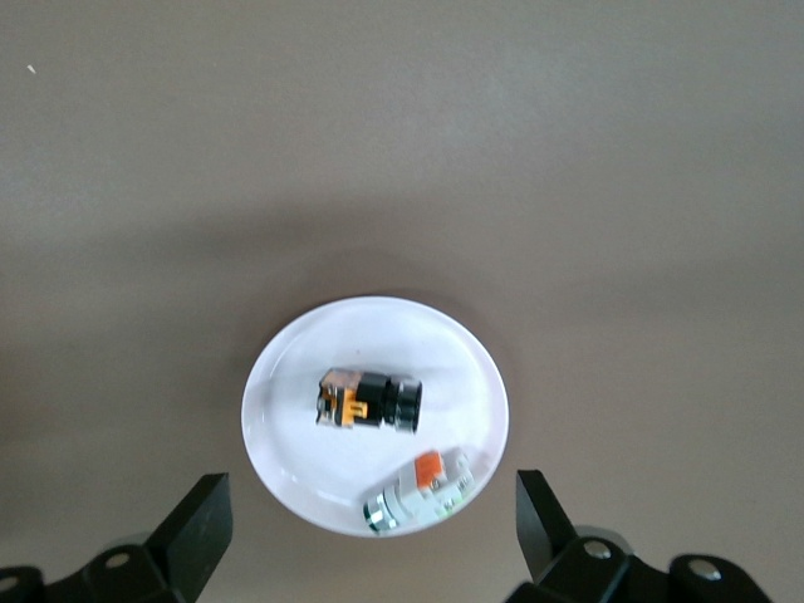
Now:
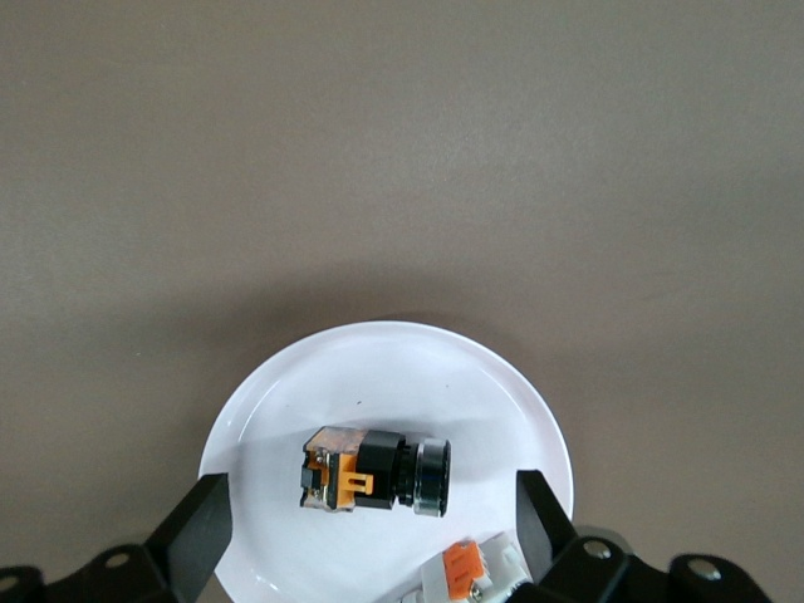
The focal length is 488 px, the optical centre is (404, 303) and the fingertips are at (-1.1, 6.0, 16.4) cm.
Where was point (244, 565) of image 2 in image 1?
[273, 463]
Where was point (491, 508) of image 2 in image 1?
[451, 430]
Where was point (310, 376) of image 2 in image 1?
[323, 332]
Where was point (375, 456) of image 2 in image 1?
[369, 391]
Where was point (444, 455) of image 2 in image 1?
[417, 392]
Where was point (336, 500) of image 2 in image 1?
[341, 420]
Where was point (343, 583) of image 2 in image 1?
[343, 477]
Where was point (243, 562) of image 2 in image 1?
[272, 460]
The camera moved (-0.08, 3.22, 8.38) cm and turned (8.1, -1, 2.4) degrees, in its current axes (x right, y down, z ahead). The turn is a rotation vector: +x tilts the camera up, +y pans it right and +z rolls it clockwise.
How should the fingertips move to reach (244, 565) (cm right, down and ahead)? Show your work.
Match in image 1: (273, 463)
Lens distortion: small
Without the rotation = (273, 463) rotated by (-8.1, 1, -2.4) degrees = (283, 548)
Parallax in x = 283 − 244 = 39 px
Pixels from centre = 283 − 404 = -121 px
Depth = (focal length × move right − pixels from centre × move ahead) ÷ parallax = (488 × (-0.08) − (-121) × 8.38) ÷ 39 = (-39.04 − (-1013.98)) ÷ 39 = 974.94 ÷ 39 = 25.0 cm
Right of the camera ≈ -8.3 cm
Down from the camera ≈ 13.7 cm
From the fingertips = (right, down, depth) − fingertips = (-8.3, 13.7, 25.0) − (-1.1, 6.0, 16.4) = (-7.2, 7.7, 8.6) cm
Is that point where the fingertips would close? no
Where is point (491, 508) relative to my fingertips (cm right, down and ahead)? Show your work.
Match in image 1: (451, 430)
Lens distortion: small
Without the rotation = (451, 430) rotated by (-8.1, 1, -2.4) degrees = (469, 505)
Parallax in x = 469 − 491 = -22 px
Pixels from centre = 469 − 404 = 65 px
Depth = (focal length × move right − pixels from centre × move ahead) ÷ parallax = (488 × (-0.08) − 65 × 8.38) ÷ (-22) = (-39.04 − 544.7) ÷ (-22) = -583.74 ÷ (-22) = 26.5 cm
Right of the camera = (x − centre x) × depth ÷ focal length = (491 − 404) × 26.5 ÷ 488 = 4.7 cm
Down from the camera = (y − centre y) × depth ÷ focal length = (508 − 303) × 26.5 ÷ 488 = 11.1 cm
From the fingertips = (right, down, depth) − fingertips = (4.7, 11.1, 26.5) − (-1.1, 6.0, 16.4) = (5.8, 5.1, 10.1) cm
Is that point where the fingertips would close? no
